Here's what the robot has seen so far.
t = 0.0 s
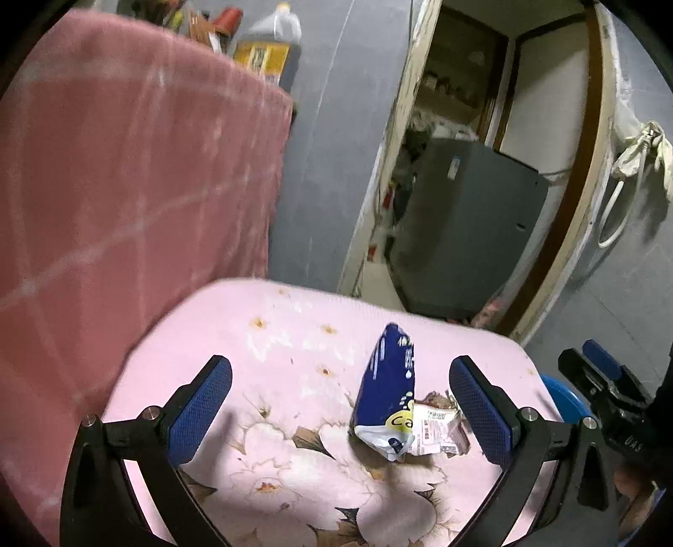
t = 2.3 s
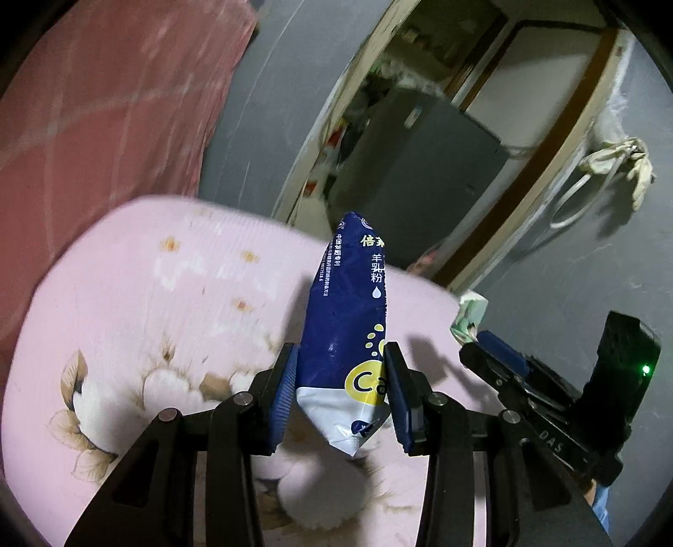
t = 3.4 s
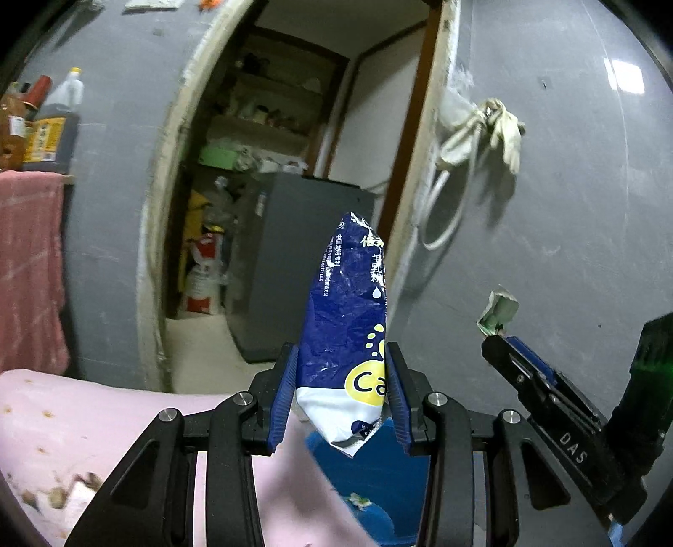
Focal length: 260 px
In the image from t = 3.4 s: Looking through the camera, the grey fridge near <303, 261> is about 106.4 cm away.
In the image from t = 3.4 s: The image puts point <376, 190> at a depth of 120.0 cm.
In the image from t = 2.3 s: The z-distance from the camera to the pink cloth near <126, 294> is 13.0 cm.
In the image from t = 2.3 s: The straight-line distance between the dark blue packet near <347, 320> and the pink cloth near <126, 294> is 14.7 cm.
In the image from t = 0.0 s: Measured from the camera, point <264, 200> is 43.8 cm away.
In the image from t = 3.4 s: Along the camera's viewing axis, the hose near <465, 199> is 68.3 cm out.
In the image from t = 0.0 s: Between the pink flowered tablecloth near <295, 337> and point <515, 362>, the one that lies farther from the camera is point <515, 362>.
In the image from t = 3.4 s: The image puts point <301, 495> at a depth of 17.5 cm.
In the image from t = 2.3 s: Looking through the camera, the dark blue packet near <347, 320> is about 13.3 cm away.
